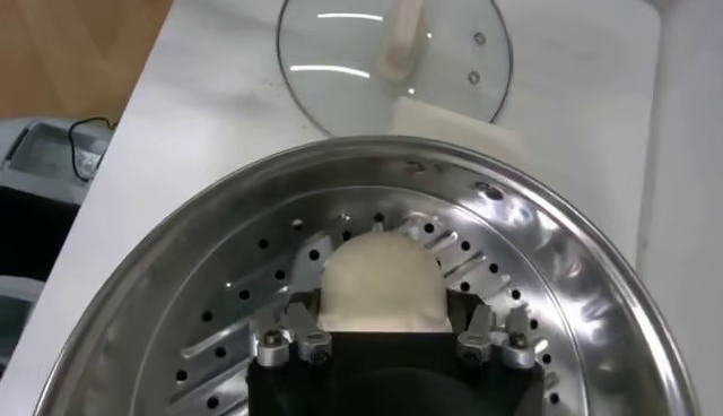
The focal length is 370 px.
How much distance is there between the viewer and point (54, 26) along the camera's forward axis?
1.160 m

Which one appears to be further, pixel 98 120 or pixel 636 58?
pixel 98 120

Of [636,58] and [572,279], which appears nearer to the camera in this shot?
[572,279]

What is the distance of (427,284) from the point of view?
229mm

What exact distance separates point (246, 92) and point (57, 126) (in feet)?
2.575

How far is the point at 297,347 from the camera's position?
15.3cm

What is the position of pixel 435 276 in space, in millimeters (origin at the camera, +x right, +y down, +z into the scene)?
(44, 42, 232)

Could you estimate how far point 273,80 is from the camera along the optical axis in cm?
41.7

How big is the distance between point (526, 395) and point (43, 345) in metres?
0.417

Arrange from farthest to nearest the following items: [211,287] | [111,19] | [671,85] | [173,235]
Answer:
[111,19], [671,85], [211,287], [173,235]

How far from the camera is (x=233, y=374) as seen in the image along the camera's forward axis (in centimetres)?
22.3

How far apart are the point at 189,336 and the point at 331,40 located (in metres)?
0.352

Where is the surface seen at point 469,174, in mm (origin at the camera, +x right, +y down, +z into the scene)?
(56, -19, 201)

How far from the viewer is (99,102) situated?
1134 mm

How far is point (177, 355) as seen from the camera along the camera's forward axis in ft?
0.715

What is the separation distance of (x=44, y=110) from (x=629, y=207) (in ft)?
4.870

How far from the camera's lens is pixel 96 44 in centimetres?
116.5

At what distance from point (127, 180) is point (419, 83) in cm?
33.6

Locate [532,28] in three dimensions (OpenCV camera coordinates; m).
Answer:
(0.215, -0.232, 0.472)

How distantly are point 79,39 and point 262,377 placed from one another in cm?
147.2

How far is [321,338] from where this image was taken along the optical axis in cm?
15.2

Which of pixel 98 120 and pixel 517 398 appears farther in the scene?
pixel 98 120

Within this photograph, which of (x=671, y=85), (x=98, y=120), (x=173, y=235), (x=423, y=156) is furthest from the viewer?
(x=98, y=120)
